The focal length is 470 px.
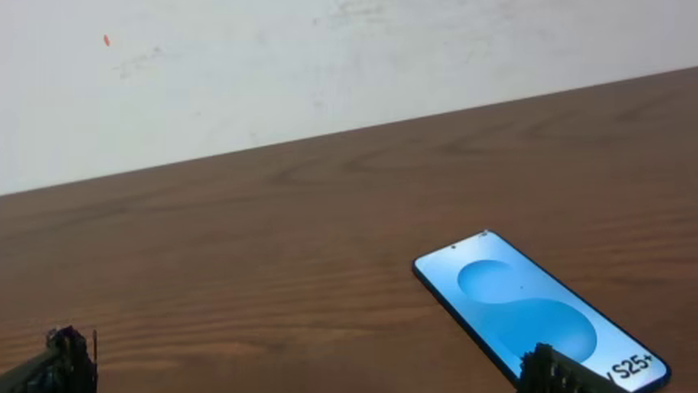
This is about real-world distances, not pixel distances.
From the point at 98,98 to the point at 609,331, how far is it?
1.880ft

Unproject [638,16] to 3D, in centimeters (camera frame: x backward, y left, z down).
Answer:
(-60.8, -35.2, -22.0)

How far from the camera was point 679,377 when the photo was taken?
0.264 meters

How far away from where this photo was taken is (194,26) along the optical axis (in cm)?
53.7

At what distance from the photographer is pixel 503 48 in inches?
23.68

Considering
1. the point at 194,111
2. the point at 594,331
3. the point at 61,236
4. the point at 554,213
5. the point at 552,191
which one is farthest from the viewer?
the point at 194,111

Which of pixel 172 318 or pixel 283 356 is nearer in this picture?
pixel 283 356

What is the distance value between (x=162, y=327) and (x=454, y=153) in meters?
0.344

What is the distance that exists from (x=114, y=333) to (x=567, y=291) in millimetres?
325

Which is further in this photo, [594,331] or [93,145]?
[93,145]

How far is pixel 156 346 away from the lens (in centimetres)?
32.6

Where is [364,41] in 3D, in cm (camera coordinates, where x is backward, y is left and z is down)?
(-57.2, -1.8, -18.6)

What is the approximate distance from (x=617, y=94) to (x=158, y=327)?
581 mm

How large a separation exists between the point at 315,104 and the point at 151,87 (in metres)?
0.205

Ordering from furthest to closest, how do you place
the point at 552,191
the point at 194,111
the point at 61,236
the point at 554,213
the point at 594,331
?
the point at 194,111
the point at 61,236
the point at 552,191
the point at 554,213
the point at 594,331

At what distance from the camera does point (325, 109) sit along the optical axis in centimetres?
60.6

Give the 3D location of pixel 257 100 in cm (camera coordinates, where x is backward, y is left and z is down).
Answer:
(-58.8, 11.6, -12.1)

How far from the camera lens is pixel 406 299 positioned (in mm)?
339

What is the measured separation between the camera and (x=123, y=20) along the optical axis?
522mm

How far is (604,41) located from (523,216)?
342 millimetres

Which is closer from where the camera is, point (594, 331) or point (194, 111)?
point (594, 331)

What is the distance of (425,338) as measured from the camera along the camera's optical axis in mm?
307

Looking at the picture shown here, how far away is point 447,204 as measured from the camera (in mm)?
438
